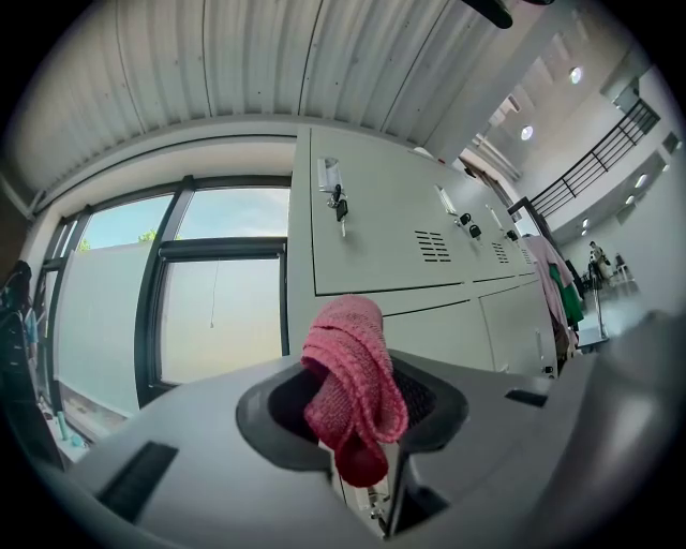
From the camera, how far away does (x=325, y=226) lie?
21.7 cm

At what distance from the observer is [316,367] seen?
2.82 inches

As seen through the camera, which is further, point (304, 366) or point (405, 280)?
point (405, 280)

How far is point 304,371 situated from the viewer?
69mm

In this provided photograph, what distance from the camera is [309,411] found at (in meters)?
0.062

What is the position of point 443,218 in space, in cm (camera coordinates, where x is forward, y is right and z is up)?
(31.1, 21.3, 11.9)

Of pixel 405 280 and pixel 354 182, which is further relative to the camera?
pixel 354 182

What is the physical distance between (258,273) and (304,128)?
29.12 inches

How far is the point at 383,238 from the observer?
9.33 inches

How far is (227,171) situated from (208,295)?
996mm

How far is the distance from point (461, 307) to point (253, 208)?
1.282 meters

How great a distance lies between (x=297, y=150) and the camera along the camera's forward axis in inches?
10.71

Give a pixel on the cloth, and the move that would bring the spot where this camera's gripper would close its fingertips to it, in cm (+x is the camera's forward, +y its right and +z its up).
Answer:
[355, 381], offset (-4.9, -0.4, 0.7)

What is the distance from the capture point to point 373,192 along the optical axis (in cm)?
27.5

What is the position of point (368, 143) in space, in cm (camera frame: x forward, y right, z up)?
(35.7, 6.0, 34.3)

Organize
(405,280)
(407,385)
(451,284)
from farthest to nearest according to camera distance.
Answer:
(451,284) → (405,280) → (407,385)

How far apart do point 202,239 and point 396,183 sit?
3.626ft

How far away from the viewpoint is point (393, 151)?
376mm
